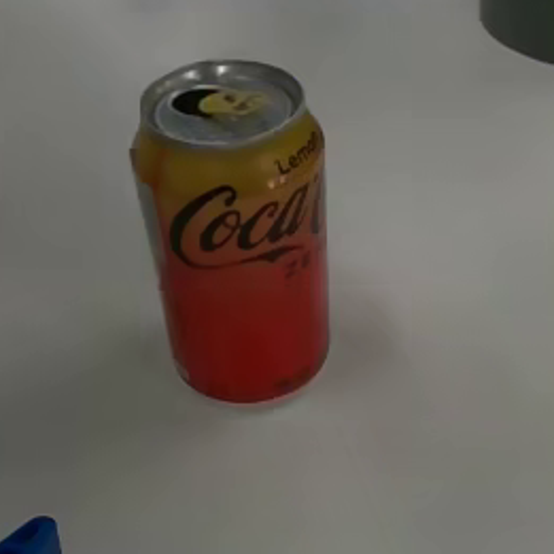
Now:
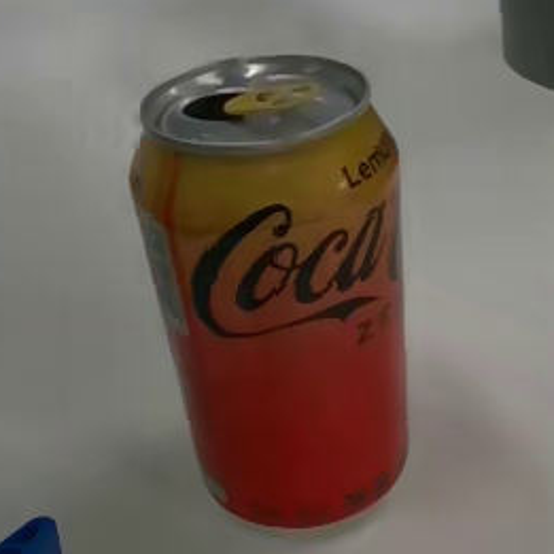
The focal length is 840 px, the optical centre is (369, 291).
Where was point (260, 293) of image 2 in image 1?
[215, 241]
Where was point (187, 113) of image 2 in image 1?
[174, 105]
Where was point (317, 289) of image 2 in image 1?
[254, 241]
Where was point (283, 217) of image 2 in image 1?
[230, 194]
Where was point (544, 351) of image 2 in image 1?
[450, 288]
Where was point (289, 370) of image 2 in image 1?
[234, 293]
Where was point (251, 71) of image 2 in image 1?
[221, 71]
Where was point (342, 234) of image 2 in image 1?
[274, 205]
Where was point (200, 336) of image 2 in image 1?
[174, 265]
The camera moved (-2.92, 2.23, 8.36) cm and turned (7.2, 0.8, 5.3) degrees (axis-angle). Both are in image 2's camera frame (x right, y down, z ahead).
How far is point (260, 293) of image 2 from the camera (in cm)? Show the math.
Same point in image 1: (215, 241)
Lens distortion: small
Corrected for the turn = (215, 241) rotated by (-7.2, -0.8, -5.3) degrees = (204, 362)
Shift in y = 362 - 293 = 69 px
Pixels from centre = 362 - 291 = 71 px
Depth = (focal length · move down - pixels from centre · move ahead) / shift = (840 · 2.23 - 71 · 8.36) / 69 = (1873.2 - 593.56) / 69 = 1279.64 / 69 = 18.5 cm
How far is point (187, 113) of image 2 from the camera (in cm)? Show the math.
Same point in image 1: (174, 105)
Lens distortion: small
Corrected for the turn = (174, 105) rotated by (-7.2, -0.8, -5.3) degrees = (154, 232)
Shift in y = 232 - 113 = 119 px
Pixels from centre = 232 - 291 = -59 px
Depth = (focal length · move down - pixels from centre · move ahead) / shift = (840 · 2.23 - (-59) · 8.36) / 119 = (1873.2 - (-493.24)) / 119 = 2366.44 / 119 = 19.9 cm
